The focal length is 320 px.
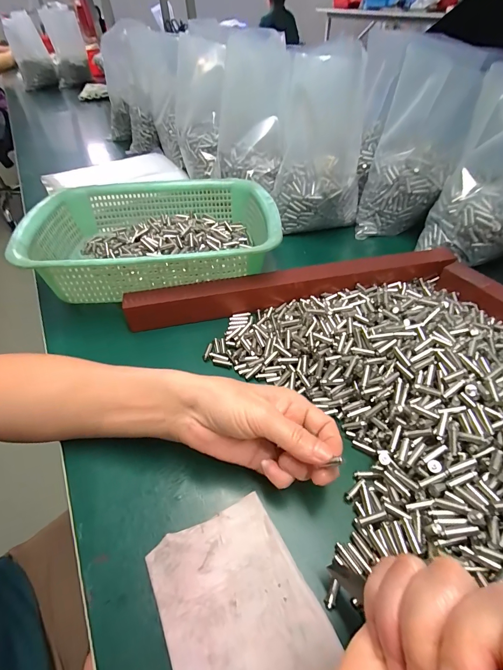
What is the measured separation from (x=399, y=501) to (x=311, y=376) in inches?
4.81

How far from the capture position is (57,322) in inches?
15.07

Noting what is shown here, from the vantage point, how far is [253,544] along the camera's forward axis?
8.73 inches

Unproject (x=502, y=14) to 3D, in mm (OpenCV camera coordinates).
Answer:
(469, -600, 600)

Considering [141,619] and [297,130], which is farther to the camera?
[297,130]

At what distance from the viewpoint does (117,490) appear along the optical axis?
24.8cm

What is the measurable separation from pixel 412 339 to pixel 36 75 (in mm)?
1793

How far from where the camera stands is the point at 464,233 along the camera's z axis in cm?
39.9

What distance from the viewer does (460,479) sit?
0.215 metres

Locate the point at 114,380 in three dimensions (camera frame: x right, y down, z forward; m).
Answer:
(-0.105, 0.035, 0.245)

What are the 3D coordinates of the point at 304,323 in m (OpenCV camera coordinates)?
(0.055, -0.011, 0.330)

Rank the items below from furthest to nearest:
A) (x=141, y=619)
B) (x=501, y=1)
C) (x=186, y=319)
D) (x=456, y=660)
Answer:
(x=501, y=1), (x=186, y=319), (x=141, y=619), (x=456, y=660)

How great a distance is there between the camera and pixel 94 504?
9.44 inches

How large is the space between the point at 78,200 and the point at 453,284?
1.680 ft

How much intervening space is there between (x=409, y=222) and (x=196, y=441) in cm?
45.4

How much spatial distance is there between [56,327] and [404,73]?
1.829ft

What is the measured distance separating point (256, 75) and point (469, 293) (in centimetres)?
42.0

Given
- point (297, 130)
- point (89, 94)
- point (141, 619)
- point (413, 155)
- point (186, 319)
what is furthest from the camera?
point (89, 94)

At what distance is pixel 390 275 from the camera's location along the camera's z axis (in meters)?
0.396

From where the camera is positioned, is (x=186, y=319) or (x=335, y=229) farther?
(x=335, y=229)

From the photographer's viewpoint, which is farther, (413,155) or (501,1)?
(501,1)

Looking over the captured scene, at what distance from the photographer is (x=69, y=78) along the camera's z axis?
132.3 centimetres

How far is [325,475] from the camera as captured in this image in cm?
20.8
